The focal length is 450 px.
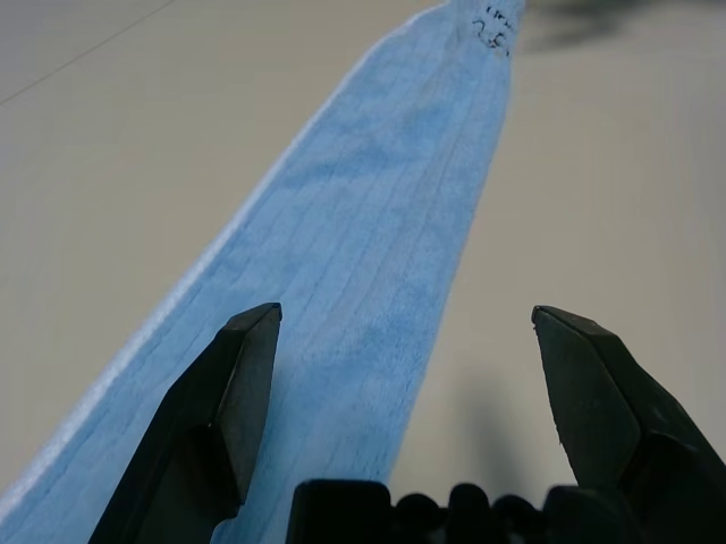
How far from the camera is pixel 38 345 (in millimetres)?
208

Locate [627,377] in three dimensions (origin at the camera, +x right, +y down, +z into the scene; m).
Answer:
(0.049, 0.019, 0.083)

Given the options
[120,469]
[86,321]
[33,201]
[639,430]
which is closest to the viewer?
[639,430]

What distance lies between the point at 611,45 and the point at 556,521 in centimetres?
37.9

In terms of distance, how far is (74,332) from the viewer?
21.0 centimetres

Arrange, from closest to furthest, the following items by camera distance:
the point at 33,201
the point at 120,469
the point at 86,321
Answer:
the point at 120,469
the point at 86,321
the point at 33,201

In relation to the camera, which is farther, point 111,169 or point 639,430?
point 111,169

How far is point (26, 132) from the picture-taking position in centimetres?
34.4

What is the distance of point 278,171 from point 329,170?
0.034 meters

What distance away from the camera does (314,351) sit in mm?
182

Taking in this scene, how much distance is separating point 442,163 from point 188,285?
5.94 inches

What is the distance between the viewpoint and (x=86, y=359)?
0.653ft

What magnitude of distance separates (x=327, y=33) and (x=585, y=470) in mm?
413

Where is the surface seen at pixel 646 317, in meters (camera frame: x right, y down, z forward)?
(0.117, 0.018, 0.183)

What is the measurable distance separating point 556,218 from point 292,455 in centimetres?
16.8

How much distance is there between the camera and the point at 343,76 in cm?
34.6

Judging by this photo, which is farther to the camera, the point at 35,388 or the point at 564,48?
the point at 564,48

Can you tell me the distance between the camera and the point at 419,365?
0.577ft

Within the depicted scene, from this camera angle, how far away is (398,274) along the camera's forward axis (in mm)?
201

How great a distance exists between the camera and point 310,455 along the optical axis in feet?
0.514

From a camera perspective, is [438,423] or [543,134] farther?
[543,134]

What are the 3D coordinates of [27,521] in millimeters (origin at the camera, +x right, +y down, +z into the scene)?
(-116, 86, 153)

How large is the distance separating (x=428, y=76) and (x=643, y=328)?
0.723 ft
